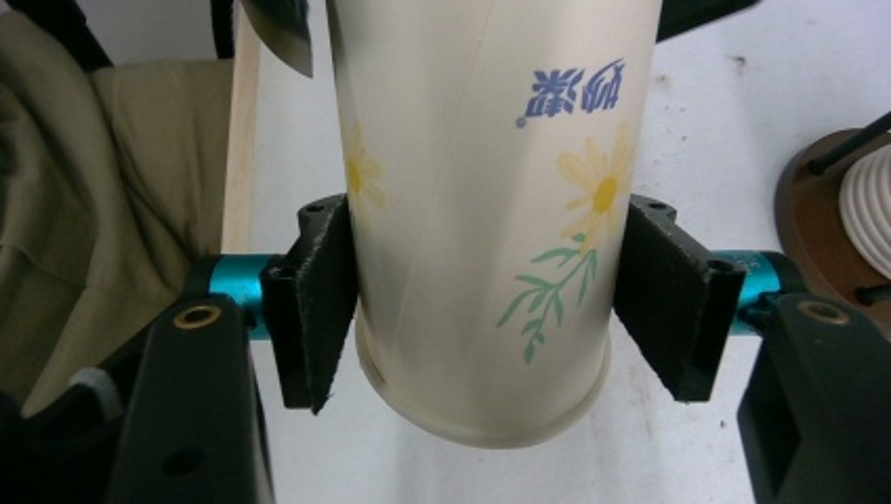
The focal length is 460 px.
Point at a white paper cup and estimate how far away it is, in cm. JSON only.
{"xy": [473, 211], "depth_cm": 7.6}
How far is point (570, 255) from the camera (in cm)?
8.2
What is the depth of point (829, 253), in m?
0.21
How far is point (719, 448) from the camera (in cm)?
18.9
